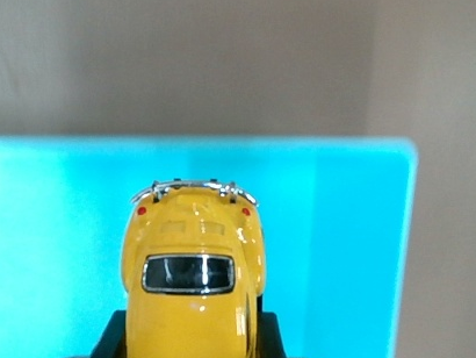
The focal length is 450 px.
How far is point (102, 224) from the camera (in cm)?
26.5
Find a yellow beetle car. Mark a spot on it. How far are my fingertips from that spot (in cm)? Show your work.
Where the fingertips would meet: at (193, 336), depth ≈ 16.4 cm
Yellow beetle car: at (193, 249), depth ≈ 13.8 cm
Forward = object depth - fingertip depth = 13.8 - 16.4 = -2.6 cm
Right of the fingertips ≈ 0.2 cm
Down from the fingertips ≈ -3.7 cm
Straight-line distance = √(forward² + right² + down²) = √((-2.6)² + 0.2² + (-3.7)²) = 4.5 cm
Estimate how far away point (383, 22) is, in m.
0.306
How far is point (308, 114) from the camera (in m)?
0.299
